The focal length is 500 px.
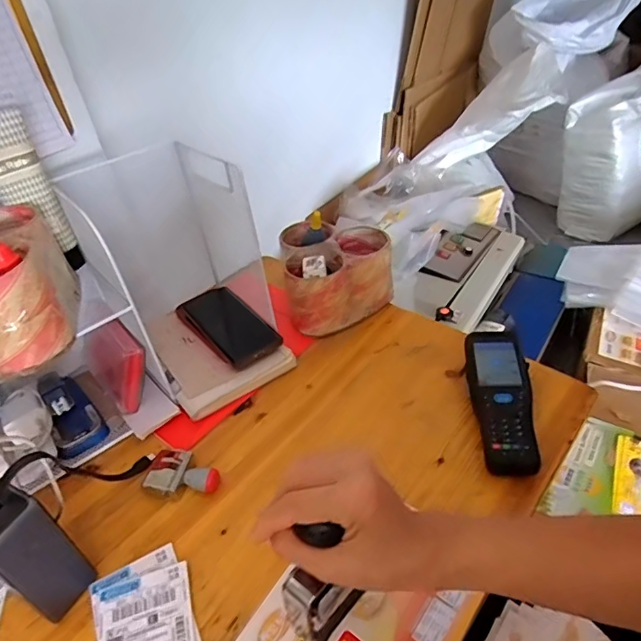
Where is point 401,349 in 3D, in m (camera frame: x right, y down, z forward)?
(0.105, 0.037, 0.641)

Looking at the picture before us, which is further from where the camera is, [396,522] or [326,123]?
[326,123]

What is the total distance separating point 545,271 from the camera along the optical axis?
133.1 cm

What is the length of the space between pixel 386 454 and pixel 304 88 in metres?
1.578

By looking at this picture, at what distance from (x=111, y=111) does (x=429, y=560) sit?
7.521 feet

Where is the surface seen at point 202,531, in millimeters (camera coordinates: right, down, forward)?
(-113, 202, 475)

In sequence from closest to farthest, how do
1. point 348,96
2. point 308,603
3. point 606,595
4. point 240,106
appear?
point 606,595
point 308,603
point 348,96
point 240,106

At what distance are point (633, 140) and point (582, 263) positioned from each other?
2.091 ft

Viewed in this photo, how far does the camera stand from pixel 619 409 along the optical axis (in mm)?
842

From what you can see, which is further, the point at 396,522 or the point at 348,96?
the point at 348,96

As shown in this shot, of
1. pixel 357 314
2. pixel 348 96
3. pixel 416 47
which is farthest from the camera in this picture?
pixel 348 96

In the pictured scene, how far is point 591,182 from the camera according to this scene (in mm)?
1562

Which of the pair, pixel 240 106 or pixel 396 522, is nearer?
pixel 396 522

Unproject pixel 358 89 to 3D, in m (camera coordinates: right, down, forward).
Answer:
(0.125, -0.753, 1.621)

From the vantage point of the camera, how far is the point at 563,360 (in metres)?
1.317

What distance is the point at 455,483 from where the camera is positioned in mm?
487

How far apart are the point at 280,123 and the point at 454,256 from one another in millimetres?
1004

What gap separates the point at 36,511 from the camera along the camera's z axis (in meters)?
0.377

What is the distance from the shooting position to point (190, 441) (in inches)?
21.99

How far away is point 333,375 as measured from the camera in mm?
613

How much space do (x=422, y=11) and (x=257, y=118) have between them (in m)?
0.713

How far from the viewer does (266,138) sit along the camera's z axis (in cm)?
187.4

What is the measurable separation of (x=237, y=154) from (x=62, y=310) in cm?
164.8
